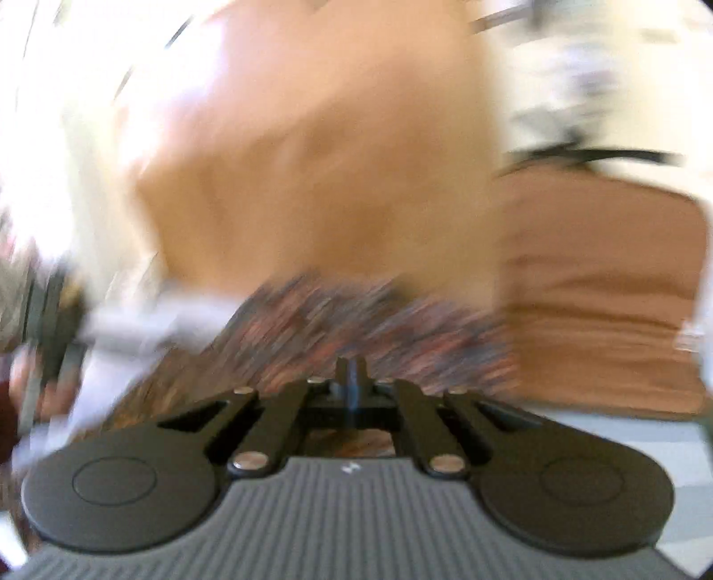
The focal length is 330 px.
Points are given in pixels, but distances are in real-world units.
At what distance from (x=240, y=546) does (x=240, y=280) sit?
0.62m

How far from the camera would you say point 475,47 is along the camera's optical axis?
0.27 metres

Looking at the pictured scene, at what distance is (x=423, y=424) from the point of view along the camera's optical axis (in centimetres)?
7.1

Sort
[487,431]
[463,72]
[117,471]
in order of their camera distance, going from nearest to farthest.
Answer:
[117,471] → [487,431] → [463,72]

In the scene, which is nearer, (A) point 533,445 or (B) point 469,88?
(A) point 533,445

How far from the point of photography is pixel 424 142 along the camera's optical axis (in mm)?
341

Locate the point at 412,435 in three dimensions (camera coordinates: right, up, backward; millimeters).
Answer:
(14, -32, -67)

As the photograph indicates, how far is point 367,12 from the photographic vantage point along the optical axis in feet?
0.96

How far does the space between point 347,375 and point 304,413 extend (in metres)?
0.03

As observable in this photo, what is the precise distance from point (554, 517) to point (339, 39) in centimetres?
45.2

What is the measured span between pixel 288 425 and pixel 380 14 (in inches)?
16.49

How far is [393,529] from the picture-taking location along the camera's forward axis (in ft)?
0.13

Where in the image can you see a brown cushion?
[602, 290]

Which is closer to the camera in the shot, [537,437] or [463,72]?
[537,437]

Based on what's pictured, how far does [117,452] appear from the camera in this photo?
0.05m

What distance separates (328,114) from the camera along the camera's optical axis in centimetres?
37.9

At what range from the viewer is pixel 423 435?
0.07m

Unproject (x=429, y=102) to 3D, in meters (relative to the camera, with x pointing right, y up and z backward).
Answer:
(0.087, 0.207, -0.317)
